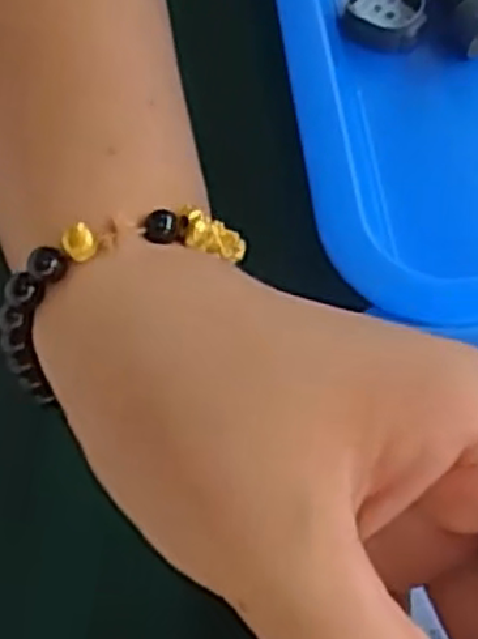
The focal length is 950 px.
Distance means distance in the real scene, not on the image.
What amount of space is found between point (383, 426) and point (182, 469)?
0.122 feet

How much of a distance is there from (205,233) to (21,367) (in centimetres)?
5.1

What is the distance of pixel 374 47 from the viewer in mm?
321

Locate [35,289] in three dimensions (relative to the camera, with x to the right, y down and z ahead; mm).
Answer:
(-42, -7, 207)

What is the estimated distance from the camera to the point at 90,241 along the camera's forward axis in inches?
7.92

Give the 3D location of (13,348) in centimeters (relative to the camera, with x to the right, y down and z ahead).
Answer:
(-4.9, 0.5, 21.7)

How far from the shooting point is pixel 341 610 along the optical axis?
0.167 m

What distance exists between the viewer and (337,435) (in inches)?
7.05

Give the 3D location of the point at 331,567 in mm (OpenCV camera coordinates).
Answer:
(16, 41, 169)

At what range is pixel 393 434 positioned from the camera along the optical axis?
179 millimetres

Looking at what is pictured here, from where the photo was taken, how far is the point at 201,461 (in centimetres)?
17.9

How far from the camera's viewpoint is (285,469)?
0.573 ft

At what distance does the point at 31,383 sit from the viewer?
0.228 meters

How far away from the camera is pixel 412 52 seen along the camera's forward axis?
0.320 meters

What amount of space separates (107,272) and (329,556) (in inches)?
2.84
